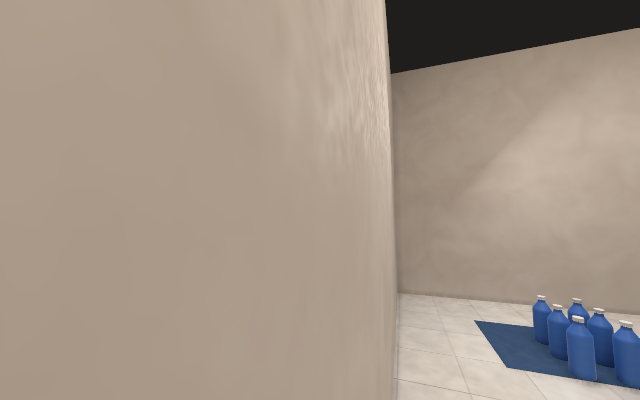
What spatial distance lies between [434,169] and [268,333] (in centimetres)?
286.1

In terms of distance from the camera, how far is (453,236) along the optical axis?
8.327 feet

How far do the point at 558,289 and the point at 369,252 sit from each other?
2.840 m

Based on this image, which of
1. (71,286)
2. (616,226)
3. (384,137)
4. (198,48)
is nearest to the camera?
(71,286)

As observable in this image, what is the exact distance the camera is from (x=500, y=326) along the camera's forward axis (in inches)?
72.45

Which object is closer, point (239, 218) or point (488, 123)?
point (239, 218)

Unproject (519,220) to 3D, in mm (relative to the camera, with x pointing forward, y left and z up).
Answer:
(2363, -1967, -202)

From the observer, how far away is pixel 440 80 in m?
2.682

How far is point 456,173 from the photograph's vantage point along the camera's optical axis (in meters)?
2.569

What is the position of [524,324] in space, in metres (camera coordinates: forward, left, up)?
(1.884, -1.608, -0.979)

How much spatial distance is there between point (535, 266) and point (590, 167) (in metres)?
1.038

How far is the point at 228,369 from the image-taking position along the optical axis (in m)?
0.091

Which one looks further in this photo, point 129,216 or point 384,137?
point 384,137

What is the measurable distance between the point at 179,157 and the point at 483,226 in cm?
295.3

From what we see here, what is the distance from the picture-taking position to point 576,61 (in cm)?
230.3

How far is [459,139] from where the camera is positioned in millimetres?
2581

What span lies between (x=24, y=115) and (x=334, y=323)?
240 mm

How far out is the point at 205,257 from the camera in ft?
0.268

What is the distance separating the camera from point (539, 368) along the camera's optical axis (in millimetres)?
1330

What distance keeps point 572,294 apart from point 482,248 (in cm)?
79.4

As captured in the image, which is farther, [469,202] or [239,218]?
[469,202]

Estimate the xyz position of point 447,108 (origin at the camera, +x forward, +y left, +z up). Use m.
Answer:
(2.640, -1.405, 1.008)

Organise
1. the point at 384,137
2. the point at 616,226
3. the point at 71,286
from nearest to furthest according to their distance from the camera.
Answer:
the point at 71,286
the point at 384,137
the point at 616,226
